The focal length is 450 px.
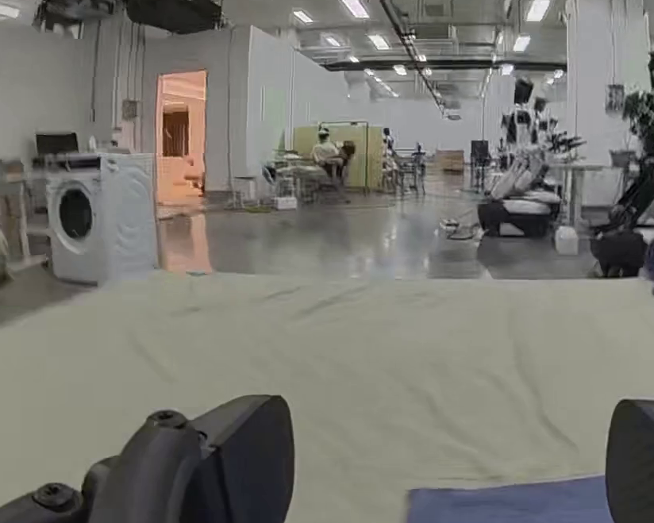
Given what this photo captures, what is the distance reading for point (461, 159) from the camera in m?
7.09

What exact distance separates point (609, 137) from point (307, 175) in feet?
14.85

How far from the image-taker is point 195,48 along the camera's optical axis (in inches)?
280.92

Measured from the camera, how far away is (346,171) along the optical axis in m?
7.41

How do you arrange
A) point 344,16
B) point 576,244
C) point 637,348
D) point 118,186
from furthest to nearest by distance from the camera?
1. point 344,16
2. point 576,244
3. point 118,186
4. point 637,348

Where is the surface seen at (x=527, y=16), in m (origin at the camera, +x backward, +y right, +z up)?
(-6.470, 3.316, 4.295)

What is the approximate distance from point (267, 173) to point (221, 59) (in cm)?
217.6

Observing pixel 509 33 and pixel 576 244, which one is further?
pixel 509 33

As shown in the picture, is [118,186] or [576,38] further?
[576,38]

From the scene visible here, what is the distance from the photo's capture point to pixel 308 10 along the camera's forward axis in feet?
24.51

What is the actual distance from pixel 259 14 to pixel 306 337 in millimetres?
8041

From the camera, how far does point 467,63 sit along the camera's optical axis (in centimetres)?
710.7

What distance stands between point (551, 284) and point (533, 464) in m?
0.76

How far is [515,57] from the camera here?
690.6 cm

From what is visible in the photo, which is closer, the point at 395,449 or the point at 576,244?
the point at 395,449

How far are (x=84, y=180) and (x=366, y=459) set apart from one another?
282.6 centimetres

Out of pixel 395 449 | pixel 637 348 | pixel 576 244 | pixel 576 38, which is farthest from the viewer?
pixel 576 38

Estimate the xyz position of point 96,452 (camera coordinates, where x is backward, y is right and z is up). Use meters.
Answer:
(-0.506, -0.301, -0.240)

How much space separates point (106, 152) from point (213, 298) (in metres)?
2.07

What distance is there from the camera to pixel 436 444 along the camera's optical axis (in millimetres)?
505

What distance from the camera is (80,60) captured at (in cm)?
670.1

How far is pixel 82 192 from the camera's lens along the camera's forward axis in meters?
2.72

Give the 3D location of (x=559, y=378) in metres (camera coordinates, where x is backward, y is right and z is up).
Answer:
(-0.610, 0.341, -0.190)
